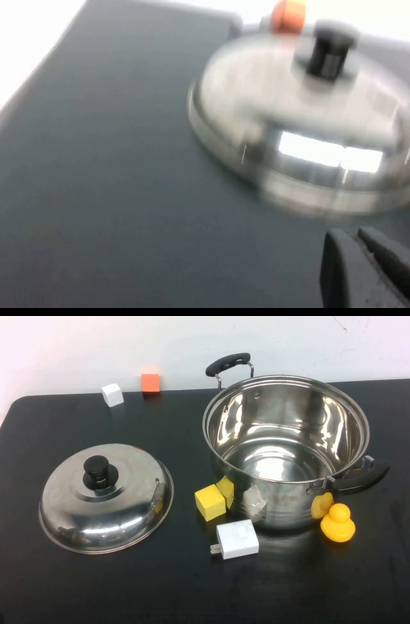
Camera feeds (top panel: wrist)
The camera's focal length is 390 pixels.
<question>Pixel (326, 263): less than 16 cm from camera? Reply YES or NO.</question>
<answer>YES.</answer>
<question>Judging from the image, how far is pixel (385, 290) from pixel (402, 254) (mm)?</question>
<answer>19</answer>
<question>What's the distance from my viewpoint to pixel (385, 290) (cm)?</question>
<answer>7.8</answer>
